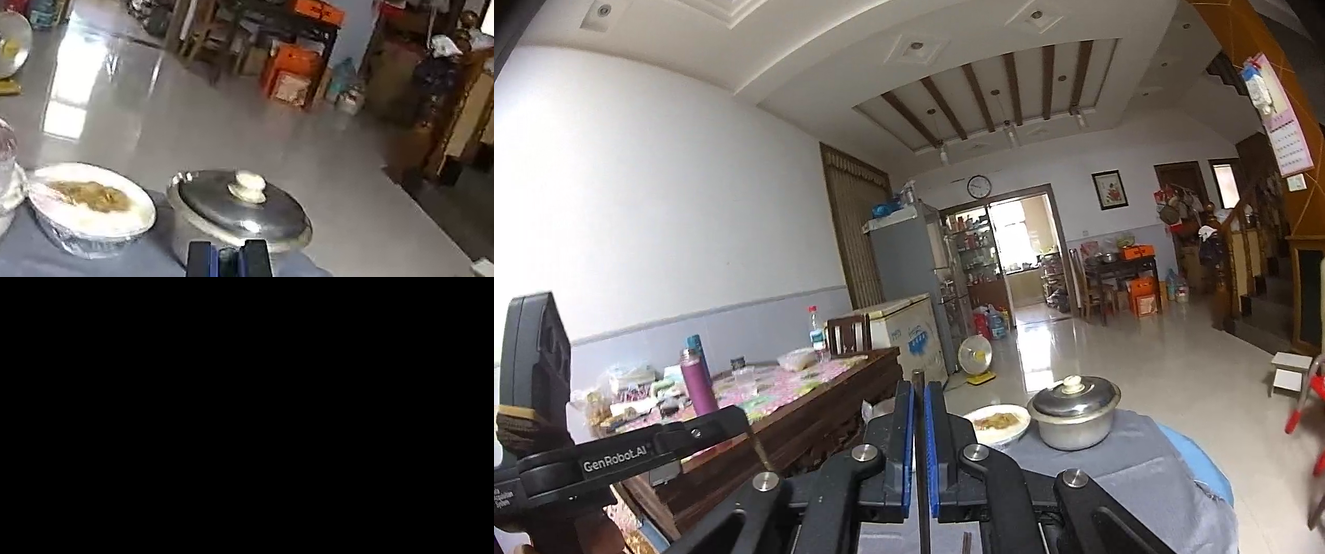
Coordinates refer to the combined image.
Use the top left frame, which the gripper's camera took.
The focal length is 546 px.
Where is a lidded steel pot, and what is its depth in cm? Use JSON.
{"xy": [240, 210], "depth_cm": 74.1}
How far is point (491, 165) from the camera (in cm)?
329.4
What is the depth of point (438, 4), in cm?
525.3
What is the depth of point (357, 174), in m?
3.38
